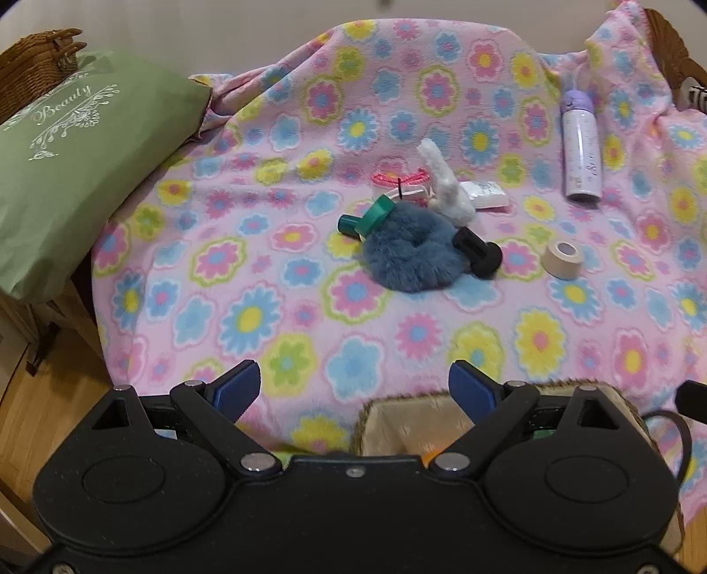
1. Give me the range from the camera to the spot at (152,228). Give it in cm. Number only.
37.5
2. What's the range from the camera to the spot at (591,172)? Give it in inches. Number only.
15.2
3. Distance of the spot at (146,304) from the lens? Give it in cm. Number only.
32.2
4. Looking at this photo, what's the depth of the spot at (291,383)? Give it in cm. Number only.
26.1
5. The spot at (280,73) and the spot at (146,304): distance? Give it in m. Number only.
0.407
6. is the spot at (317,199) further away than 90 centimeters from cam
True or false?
false
